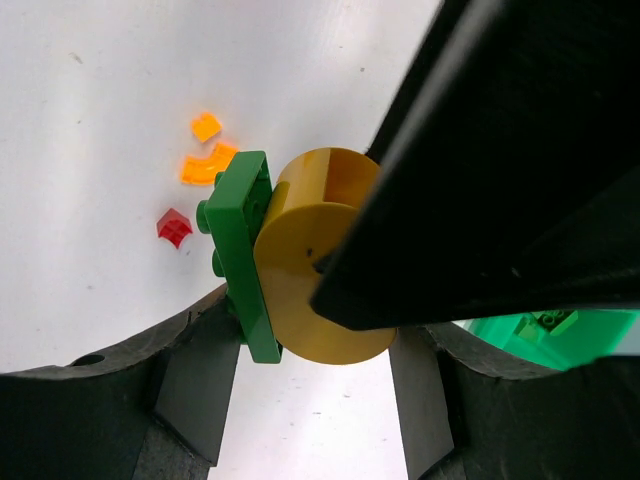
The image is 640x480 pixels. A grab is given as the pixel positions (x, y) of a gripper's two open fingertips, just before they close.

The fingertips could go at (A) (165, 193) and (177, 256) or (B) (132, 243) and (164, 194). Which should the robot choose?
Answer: A

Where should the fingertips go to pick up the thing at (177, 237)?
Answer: [[155, 245], [191, 203]]

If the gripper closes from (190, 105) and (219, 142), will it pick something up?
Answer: Yes

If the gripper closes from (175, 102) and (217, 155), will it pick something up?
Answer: Yes

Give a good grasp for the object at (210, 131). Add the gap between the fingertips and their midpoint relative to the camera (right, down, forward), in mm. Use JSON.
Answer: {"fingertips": [[188, 102], [219, 146]], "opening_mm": 34, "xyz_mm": [-80, -73, 253]}

